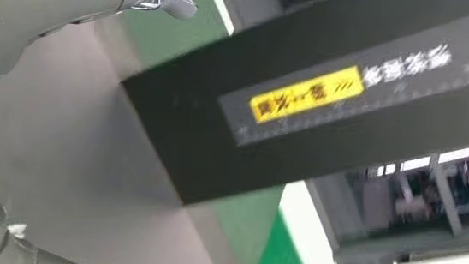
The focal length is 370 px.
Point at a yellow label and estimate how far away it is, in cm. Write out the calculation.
Position in the image: (337, 86)
Edge pixels: (302, 82), (310, 108)
Size in pixels = √((310 - 302)² + (108 - 82)²) = 27 px
Real size ≈ 2.2 cm
Depth = focal length · real size / size in pixels = 370 · 2.2 / 27 = 30.1 cm
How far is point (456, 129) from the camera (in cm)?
26.9
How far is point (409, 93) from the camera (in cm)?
27.1
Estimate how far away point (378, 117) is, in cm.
28.3
